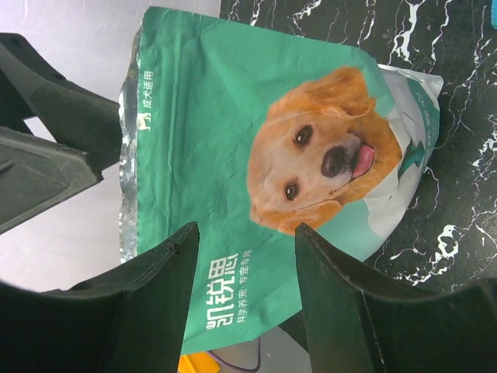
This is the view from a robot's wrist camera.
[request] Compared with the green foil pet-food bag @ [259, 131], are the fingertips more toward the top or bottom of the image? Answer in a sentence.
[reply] The fingertips are closer to the bottom edge than the green foil pet-food bag @ [259, 131].
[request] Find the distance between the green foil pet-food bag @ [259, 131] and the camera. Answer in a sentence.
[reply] The green foil pet-food bag lies at roughly 17.2 centimeters from the camera.
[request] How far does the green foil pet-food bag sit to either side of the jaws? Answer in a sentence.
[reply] The left/right gap between the gripper fingers and the green foil pet-food bag measures 0.7 centimeters to the right.
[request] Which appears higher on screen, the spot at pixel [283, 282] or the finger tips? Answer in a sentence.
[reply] The finger tips are higher in the photo.
